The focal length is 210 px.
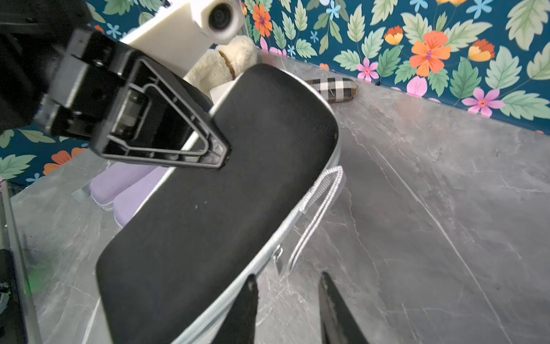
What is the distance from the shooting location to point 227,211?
124mm

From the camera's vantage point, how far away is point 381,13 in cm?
41.5

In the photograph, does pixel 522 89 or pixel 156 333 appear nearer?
pixel 156 333

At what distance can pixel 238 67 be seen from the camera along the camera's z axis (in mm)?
517

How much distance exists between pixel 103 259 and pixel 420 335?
12.29 inches

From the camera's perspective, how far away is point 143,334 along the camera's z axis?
119 millimetres

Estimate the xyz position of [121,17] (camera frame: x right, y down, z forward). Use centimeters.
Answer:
(-38.7, -36.5, 53.2)

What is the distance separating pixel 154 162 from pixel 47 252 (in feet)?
1.39

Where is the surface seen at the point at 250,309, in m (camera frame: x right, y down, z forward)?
(-0.009, 0.050, 0.085)

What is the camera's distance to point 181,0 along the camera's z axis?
0.14 metres

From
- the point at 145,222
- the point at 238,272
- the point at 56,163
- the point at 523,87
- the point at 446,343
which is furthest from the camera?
the point at 56,163

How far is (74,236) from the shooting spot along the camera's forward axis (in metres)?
0.40

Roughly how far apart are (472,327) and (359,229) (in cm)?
14.6

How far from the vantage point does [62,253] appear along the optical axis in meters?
0.38

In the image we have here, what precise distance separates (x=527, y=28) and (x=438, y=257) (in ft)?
1.14

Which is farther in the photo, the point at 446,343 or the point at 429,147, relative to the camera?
the point at 429,147

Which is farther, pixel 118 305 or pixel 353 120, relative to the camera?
pixel 353 120

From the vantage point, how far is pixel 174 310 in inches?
4.61

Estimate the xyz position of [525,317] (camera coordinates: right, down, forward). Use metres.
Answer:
(0.274, 0.149, 0.226)

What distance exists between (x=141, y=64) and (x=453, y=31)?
1.598 ft

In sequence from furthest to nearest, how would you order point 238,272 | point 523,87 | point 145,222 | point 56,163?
point 56,163
point 523,87
point 145,222
point 238,272

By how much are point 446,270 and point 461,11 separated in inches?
15.15

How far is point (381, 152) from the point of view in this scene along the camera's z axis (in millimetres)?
385
